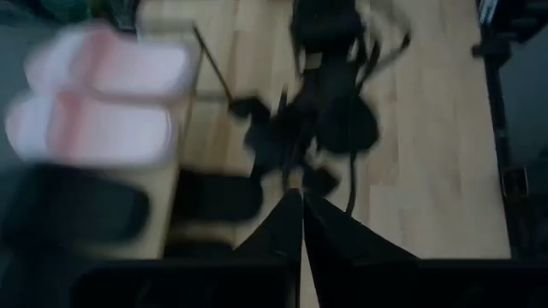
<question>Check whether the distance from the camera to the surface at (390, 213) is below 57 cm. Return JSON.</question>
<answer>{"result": true}</answer>
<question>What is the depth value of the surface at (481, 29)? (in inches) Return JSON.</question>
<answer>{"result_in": 20.5}</answer>
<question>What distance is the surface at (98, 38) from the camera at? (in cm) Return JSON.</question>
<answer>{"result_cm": 37.4}</answer>
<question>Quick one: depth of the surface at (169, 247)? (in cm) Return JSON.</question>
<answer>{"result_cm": 44.6}</answer>
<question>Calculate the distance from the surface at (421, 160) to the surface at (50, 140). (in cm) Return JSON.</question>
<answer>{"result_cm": 52.9}</answer>
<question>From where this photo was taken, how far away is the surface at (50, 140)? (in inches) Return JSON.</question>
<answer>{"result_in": 12.8}</answer>
